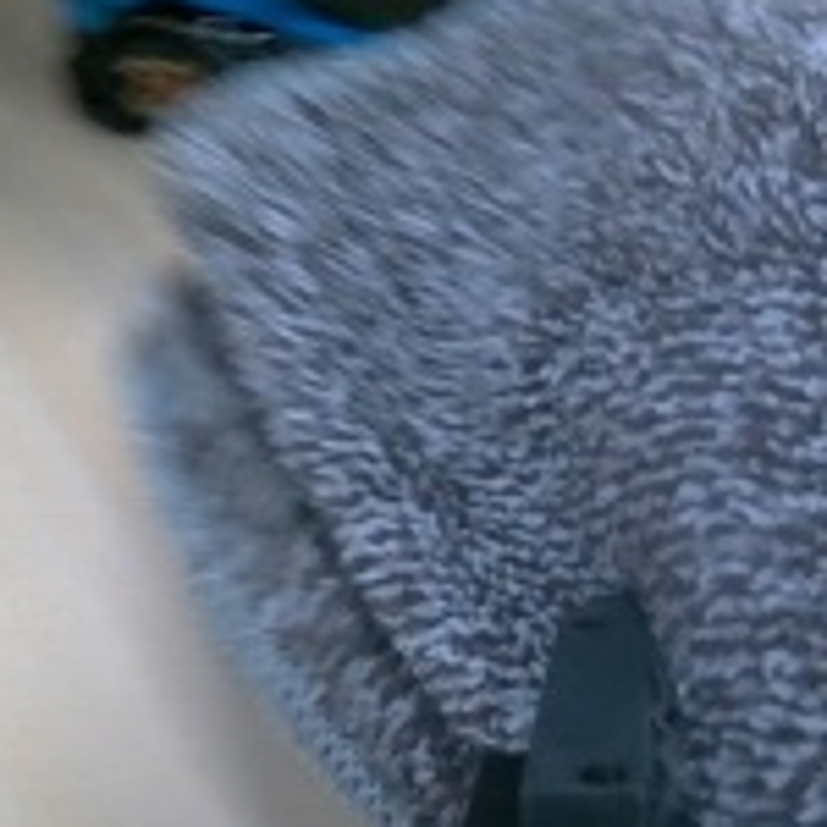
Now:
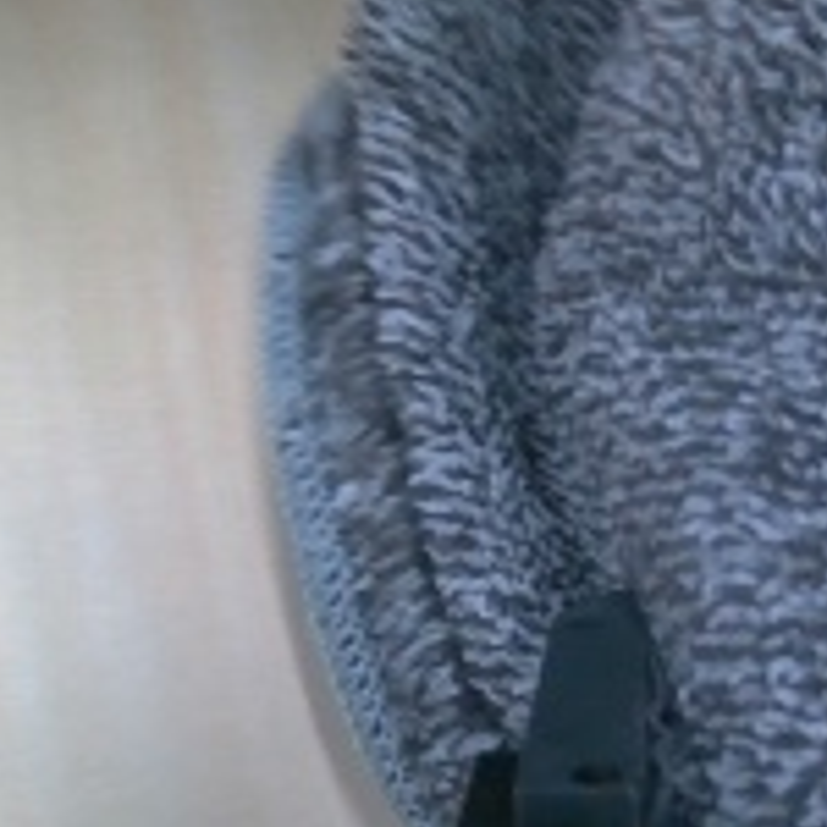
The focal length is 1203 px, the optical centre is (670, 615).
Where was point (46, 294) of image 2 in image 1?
out of view
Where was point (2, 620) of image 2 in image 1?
out of view
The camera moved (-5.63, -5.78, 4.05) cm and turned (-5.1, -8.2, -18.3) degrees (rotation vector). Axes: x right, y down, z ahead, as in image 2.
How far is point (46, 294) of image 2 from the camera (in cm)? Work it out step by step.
Same point in image 1: out of view, so can't triangulate
Depth by eye: about 15.1 cm
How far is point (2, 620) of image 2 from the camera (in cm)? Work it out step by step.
Same point in image 1: out of view, so can't triangulate
Depth by eye: about 13.5 cm
